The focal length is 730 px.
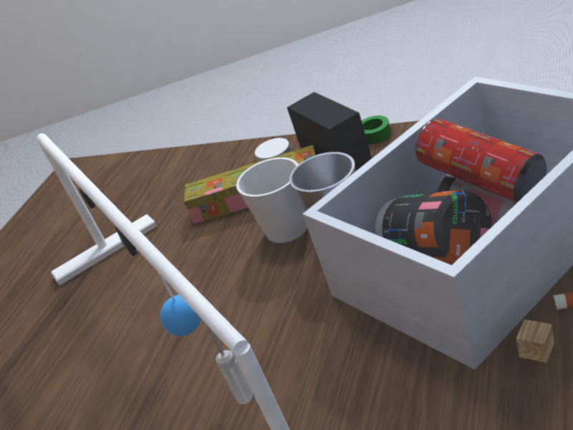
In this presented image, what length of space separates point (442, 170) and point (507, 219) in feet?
0.452

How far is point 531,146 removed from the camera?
88.3cm

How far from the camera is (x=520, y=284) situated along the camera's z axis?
70.8 centimetres

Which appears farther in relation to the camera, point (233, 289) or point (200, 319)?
point (233, 289)

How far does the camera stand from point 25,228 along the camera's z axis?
119.6 centimetres

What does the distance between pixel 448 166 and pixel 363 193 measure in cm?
9.7

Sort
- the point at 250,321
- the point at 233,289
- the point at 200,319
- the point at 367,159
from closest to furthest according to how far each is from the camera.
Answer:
1. the point at 200,319
2. the point at 250,321
3. the point at 233,289
4. the point at 367,159

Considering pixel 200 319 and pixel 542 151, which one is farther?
pixel 542 151

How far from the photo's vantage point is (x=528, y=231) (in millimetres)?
690

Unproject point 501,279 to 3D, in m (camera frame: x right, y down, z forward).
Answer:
(0.200, 0.060, 0.682)

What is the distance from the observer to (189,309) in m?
0.696

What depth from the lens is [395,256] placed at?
26.96 inches

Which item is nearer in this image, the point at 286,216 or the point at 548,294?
the point at 548,294

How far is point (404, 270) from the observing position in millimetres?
687

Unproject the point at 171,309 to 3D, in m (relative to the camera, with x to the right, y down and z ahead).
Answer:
(-0.109, 0.089, 0.695)

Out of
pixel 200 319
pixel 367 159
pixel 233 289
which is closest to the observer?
pixel 200 319

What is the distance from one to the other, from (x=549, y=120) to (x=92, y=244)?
25.94 inches

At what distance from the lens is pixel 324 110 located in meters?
1.022

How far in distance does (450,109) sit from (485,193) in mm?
135

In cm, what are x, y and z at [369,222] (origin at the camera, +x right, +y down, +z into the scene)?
(9.5, 0.9, 83.2)

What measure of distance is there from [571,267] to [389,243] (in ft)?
0.704

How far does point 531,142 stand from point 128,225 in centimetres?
48.9

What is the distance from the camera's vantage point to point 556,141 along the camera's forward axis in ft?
2.783
